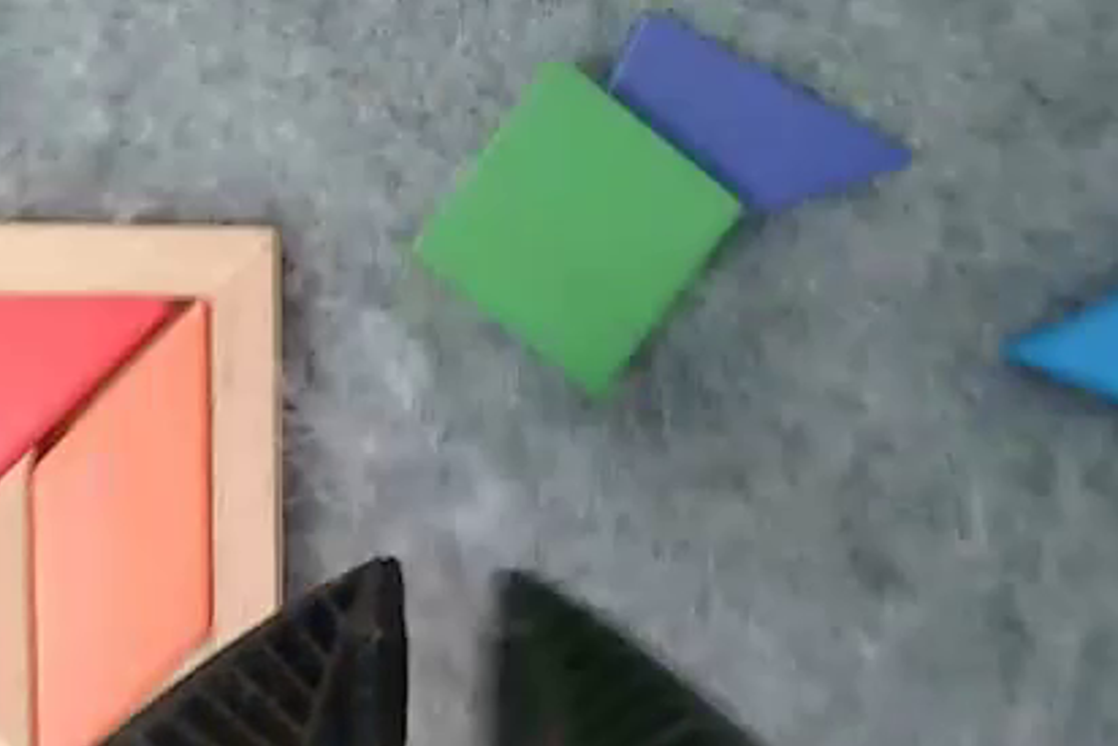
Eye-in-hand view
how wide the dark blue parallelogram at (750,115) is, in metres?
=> about 0.019 metres
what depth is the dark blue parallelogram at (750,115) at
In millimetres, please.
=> about 189 millimetres
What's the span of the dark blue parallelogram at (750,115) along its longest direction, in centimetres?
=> about 4.0 centimetres
